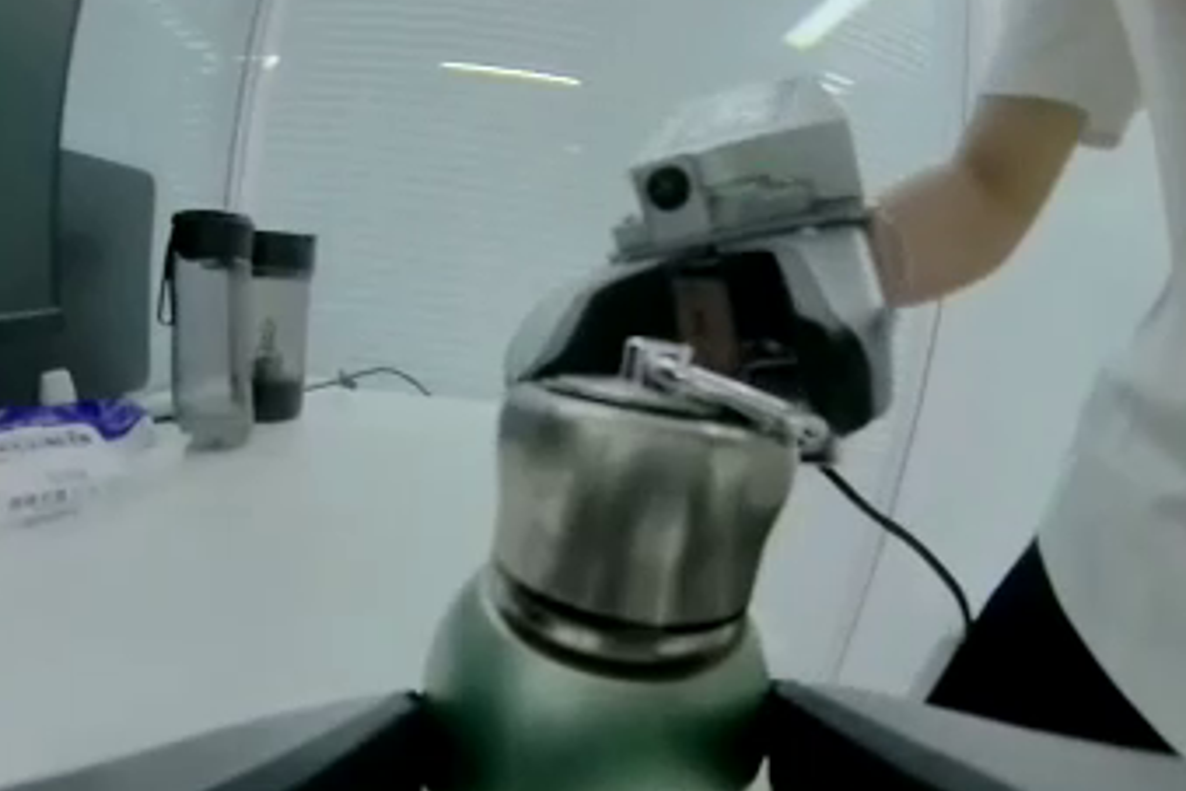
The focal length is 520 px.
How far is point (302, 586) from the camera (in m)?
0.25
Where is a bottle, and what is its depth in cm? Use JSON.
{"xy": [593, 673], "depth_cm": 8.9}
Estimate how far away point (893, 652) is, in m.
0.99
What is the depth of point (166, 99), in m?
0.47
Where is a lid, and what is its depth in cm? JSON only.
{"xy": [638, 505], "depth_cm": 8.9}
